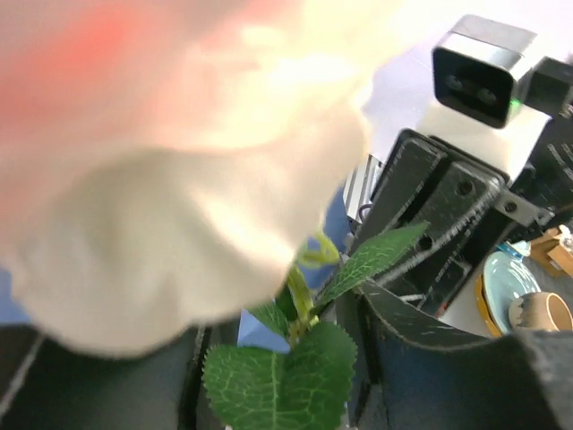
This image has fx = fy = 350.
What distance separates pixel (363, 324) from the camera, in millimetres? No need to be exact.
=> roughly 82 millimetres
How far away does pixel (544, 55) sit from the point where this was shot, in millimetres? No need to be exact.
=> roughly 143 millimetres
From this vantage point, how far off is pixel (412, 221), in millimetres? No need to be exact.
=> roughly 180 millimetres
